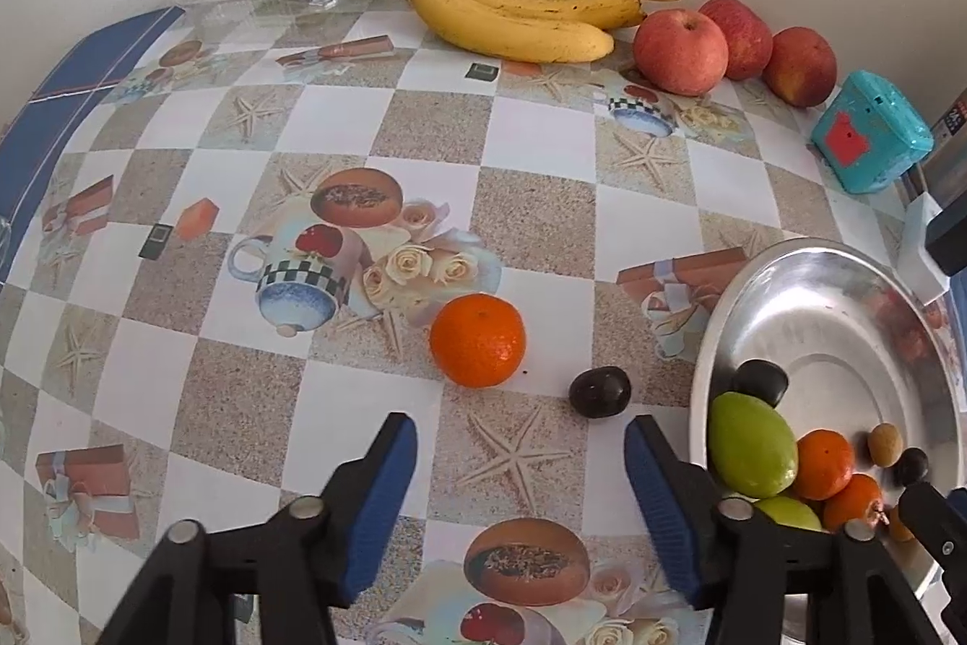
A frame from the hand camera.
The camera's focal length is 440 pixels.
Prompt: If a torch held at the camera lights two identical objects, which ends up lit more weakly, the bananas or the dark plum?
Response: The bananas.

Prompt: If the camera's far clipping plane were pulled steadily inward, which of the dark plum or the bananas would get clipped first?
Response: The bananas.

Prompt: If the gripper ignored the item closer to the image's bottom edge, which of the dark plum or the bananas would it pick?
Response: The bananas.

